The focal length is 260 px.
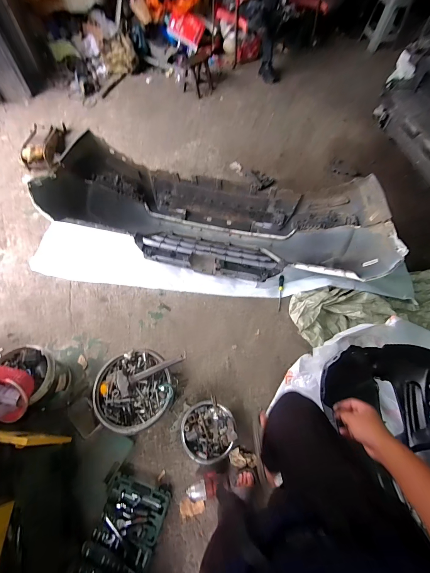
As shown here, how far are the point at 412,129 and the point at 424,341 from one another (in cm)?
137.7

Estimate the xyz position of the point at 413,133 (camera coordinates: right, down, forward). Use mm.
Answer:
(1305, -1010, 1744)

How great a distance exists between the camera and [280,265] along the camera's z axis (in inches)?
63.54

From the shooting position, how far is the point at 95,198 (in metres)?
1.62

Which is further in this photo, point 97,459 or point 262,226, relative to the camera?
point 262,226

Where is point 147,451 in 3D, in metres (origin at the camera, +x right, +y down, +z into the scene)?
(-0.320, 0.781, 1.253)

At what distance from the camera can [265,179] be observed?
2.11m

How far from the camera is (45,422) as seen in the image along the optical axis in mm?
1278

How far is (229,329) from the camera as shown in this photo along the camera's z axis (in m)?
1.52

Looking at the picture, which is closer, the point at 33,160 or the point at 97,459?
the point at 97,459

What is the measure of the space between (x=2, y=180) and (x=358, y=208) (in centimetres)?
245.2

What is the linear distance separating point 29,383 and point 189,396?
2.333ft

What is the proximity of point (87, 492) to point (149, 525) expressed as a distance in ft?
0.99

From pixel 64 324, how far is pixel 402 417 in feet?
5.93

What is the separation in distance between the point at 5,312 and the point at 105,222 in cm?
76.2

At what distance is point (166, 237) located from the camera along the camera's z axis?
1737 millimetres

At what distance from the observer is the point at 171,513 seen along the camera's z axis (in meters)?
1.14

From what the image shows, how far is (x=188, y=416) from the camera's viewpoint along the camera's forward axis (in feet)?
4.08

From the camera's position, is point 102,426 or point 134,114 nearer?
point 102,426

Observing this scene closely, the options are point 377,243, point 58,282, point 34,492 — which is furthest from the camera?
point 58,282

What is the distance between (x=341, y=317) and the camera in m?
1.56

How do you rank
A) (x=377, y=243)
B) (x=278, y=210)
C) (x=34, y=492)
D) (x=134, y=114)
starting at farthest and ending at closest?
(x=134, y=114) > (x=278, y=210) > (x=377, y=243) > (x=34, y=492)

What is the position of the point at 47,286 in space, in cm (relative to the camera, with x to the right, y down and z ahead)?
(-100.8, 0.1, 159.6)
